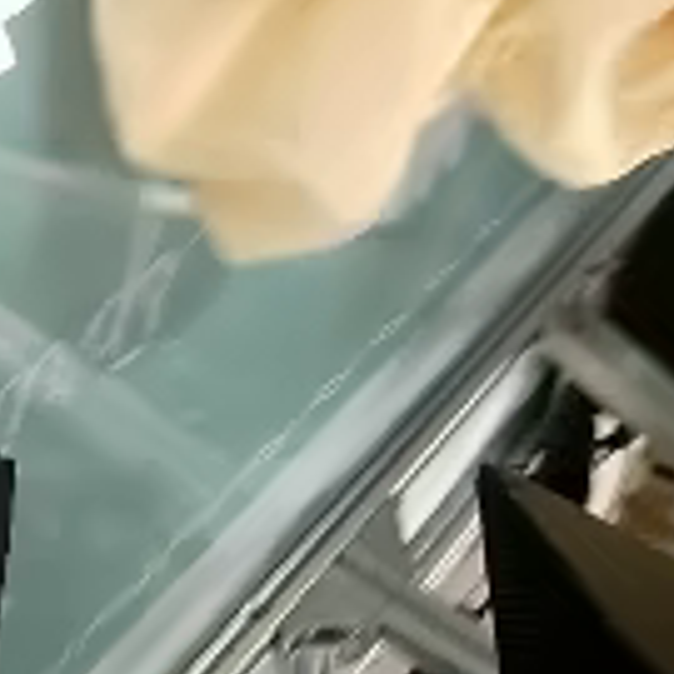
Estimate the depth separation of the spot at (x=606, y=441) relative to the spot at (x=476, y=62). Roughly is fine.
Approximately 296 millimeters.
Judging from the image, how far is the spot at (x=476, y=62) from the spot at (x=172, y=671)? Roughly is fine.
Approximately 222 millimeters.
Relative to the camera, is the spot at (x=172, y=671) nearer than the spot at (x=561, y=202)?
Yes.
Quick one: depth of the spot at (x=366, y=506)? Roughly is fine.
Approximately 464 millimeters.
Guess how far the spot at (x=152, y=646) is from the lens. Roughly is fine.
Approximately 380 millimeters.
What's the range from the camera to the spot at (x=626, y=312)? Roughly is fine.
Approximately 608 millimeters.
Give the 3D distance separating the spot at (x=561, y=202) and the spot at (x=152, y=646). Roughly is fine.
Approximately 266 millimeters.
